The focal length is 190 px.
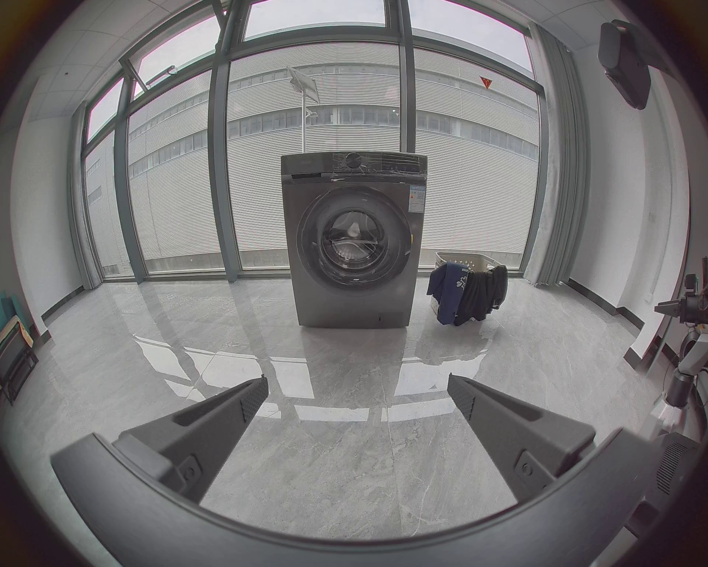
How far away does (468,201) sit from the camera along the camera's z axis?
4.807 ft

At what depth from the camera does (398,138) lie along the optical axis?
122.9 centimetres

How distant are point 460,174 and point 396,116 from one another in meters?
0.704

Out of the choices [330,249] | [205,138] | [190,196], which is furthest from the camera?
[190,196]

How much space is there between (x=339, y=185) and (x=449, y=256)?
818mm

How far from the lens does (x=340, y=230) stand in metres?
0.800

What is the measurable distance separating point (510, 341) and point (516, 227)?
4.554 feet

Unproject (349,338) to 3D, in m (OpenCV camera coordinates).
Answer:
(-0.019, 0.283, 0.953)

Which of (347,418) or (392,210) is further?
(392,210)

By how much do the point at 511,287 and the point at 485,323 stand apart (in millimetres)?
817

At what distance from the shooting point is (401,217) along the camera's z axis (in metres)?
0.759

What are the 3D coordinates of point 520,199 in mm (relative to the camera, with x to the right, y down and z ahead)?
(1659, -827, 1434)

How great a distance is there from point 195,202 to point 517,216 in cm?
310.9

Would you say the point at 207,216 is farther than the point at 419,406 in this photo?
Yes

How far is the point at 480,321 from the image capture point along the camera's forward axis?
41.23 inches

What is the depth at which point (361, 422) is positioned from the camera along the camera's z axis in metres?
0.559

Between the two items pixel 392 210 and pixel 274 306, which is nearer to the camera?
pixel 392 210

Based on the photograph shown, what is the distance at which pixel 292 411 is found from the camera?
0.585 metres

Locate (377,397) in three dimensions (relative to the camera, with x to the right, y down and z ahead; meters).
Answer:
(0.087, 0.426, 0.648)

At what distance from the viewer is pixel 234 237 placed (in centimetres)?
152.7

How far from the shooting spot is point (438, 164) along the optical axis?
4.391 ft

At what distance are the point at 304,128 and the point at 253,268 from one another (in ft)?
4.187

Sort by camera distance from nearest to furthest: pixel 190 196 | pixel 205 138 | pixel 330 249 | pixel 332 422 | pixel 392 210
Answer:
pixel 332 422 < pixel 392 210 < pixel 330 249 < pixel 205 138 < pixel 190 196
